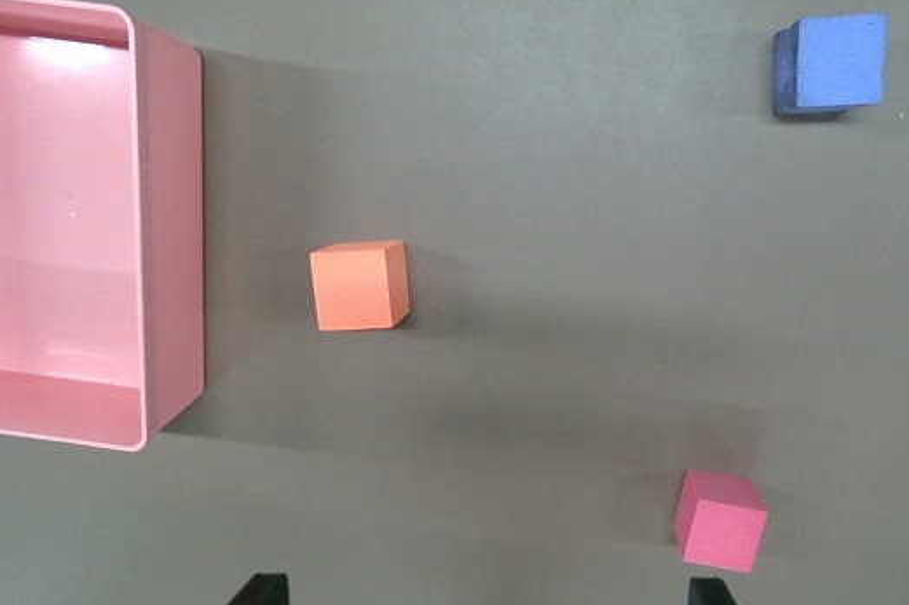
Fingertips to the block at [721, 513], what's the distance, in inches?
16.8
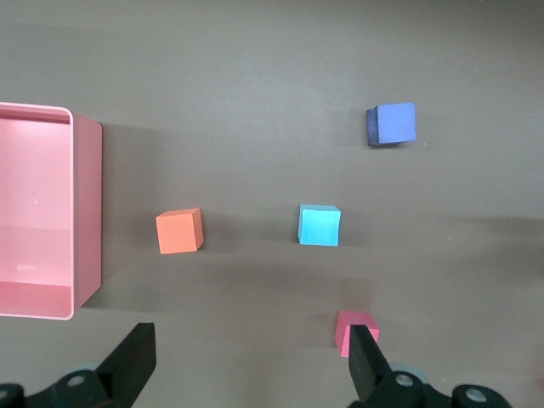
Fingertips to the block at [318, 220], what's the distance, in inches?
14.8
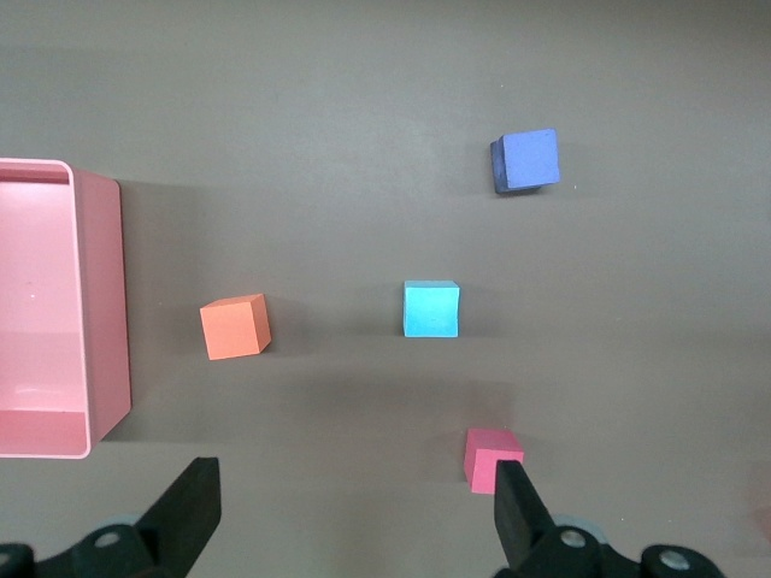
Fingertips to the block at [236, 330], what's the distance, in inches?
16.0
